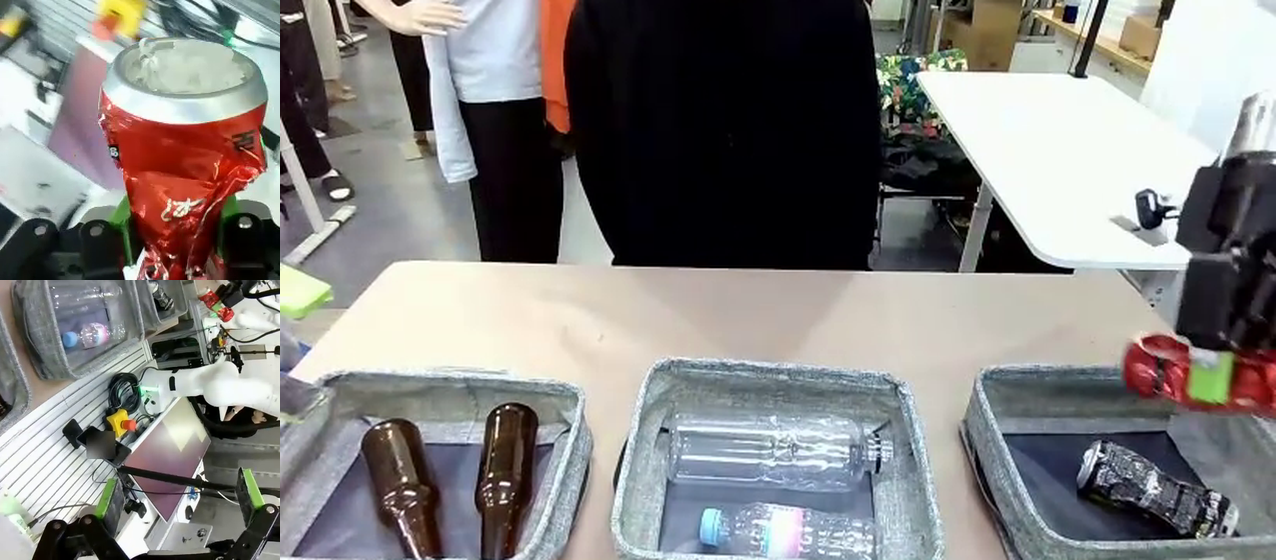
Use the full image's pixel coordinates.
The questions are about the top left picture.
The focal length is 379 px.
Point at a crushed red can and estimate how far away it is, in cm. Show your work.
Pixel: (182, 167)
Endpoints: (124, 173), (260, 173)
Apparent size = 260 - 124 = 136 px
Physical size ~ 4.2 cm
Distance = focal length * physical size / apparent size = 379 * 4.2 / 136 = 11.7 cm
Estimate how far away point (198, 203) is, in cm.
10.9
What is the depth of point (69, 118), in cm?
83.1
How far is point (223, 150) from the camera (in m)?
0.105
